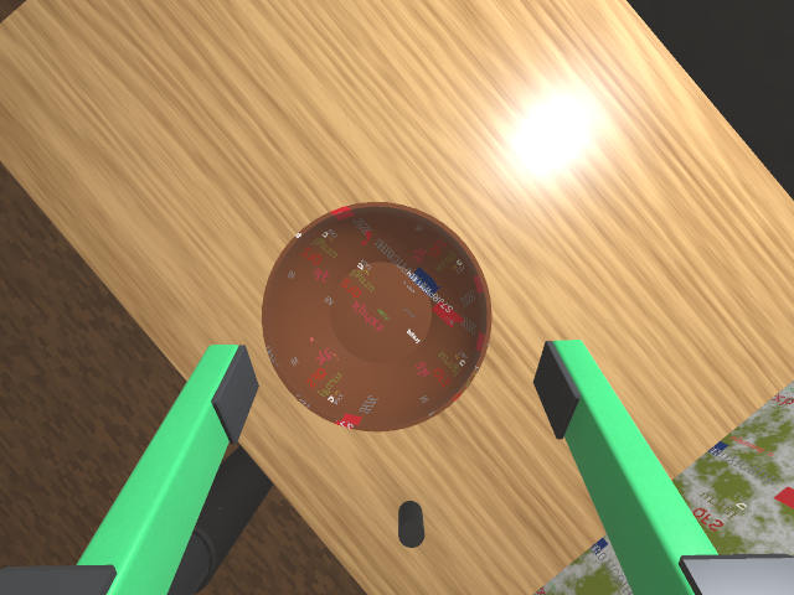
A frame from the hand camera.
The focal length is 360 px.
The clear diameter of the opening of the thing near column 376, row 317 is 211 mm.
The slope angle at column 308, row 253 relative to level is 65 degrees.
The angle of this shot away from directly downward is 1 degree.
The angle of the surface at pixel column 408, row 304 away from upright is 90 degrees.
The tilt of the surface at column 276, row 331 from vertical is 13 degrees.
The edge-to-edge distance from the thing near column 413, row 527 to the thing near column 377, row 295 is 121 mm.
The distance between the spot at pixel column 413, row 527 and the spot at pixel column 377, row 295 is 256 mm.
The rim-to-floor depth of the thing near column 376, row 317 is 78 mm.
